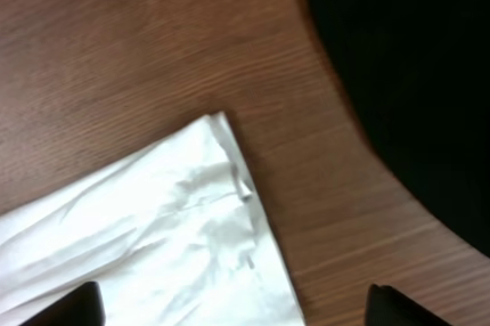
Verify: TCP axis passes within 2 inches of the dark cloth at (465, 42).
No.
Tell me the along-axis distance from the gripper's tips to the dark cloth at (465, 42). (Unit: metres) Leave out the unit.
0.174
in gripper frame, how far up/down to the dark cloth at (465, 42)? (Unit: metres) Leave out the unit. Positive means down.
-0.045
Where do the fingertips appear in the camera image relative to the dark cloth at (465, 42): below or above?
Below.
